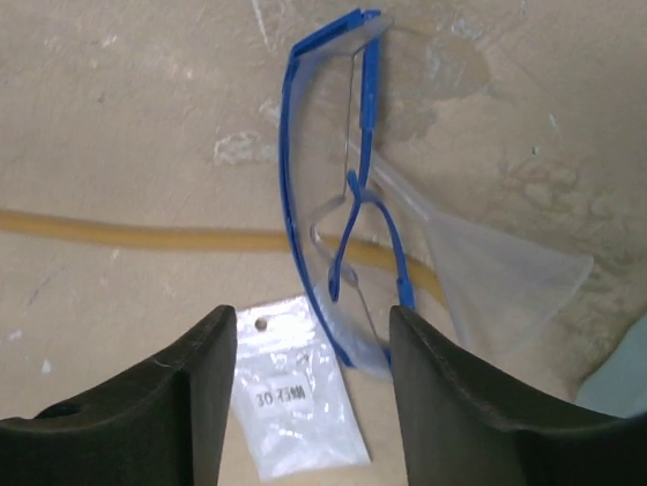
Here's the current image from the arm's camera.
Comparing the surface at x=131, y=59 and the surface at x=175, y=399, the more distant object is the surface at x=131, y=59.
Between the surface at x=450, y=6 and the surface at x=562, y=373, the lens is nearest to the surface at x=450, y=6.
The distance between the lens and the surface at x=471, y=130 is 21 cm.
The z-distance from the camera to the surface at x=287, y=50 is 20 cm.
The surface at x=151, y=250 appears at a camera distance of 23 cm.
